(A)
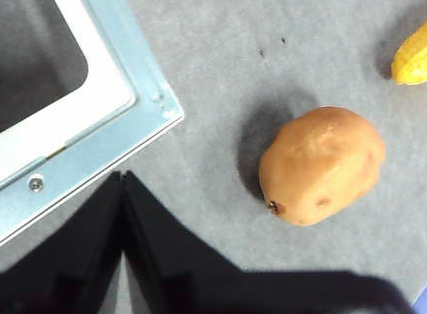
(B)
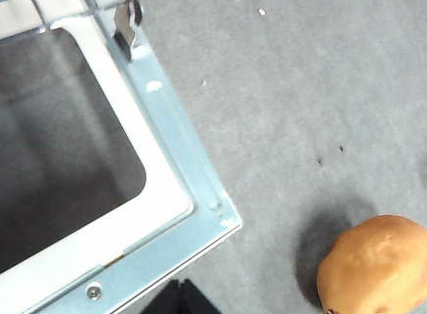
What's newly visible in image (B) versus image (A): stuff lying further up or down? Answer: up
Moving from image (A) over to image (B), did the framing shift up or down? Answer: up
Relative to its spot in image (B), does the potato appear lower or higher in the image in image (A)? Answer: higher
